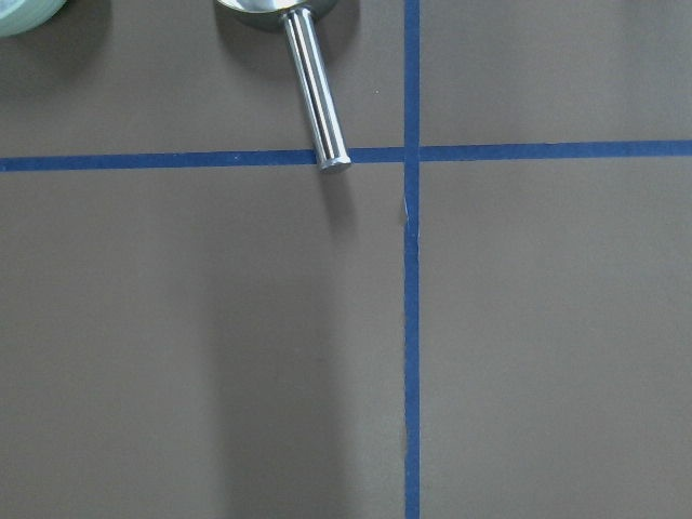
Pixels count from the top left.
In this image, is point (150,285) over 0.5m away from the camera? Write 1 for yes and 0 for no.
0
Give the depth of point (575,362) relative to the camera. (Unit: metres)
0.328m.
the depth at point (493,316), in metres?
0.330m.
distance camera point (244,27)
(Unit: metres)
0.335m.
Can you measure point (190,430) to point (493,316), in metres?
0.223m.
